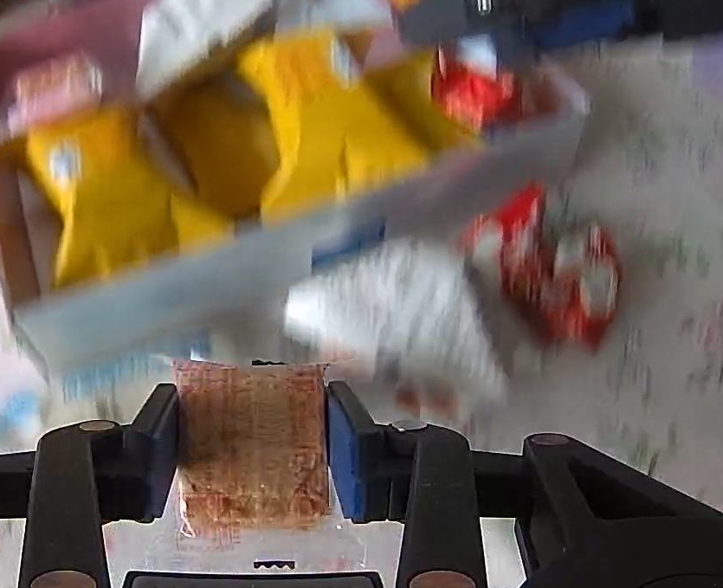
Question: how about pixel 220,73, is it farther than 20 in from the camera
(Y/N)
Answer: N

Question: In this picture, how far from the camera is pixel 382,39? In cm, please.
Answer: 30.9

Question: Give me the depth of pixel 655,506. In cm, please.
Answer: 8.1

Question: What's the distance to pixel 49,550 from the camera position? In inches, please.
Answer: 2.5

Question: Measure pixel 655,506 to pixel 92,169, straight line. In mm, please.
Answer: 220

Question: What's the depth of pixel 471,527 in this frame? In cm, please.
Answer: 7.6

